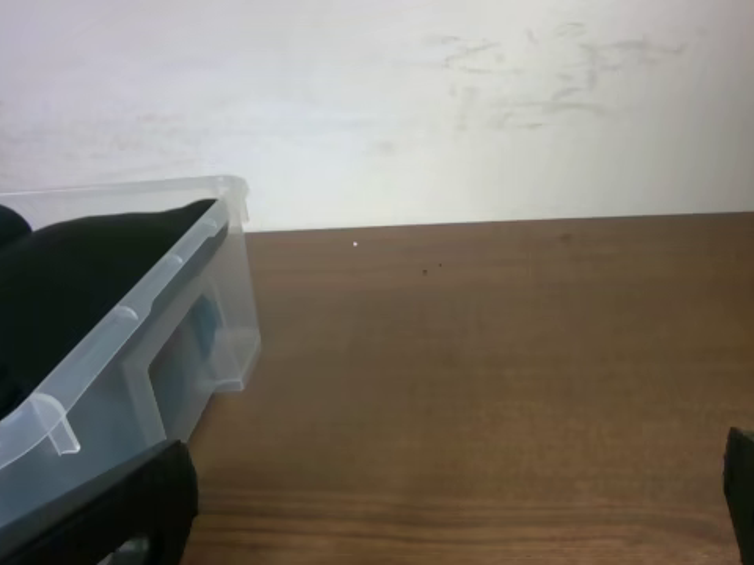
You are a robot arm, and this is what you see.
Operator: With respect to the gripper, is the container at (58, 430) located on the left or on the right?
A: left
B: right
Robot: A
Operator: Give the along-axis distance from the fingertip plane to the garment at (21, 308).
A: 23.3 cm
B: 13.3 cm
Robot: B
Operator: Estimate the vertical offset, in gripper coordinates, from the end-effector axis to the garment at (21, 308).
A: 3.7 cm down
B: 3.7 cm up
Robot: A
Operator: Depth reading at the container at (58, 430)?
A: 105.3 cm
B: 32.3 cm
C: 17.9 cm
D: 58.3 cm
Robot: C
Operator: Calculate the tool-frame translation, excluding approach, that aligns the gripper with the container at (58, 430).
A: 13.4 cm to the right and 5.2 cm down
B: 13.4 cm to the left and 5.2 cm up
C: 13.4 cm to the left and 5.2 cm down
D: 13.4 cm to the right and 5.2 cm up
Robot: C
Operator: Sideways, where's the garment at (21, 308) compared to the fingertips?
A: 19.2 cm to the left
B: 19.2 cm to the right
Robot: A
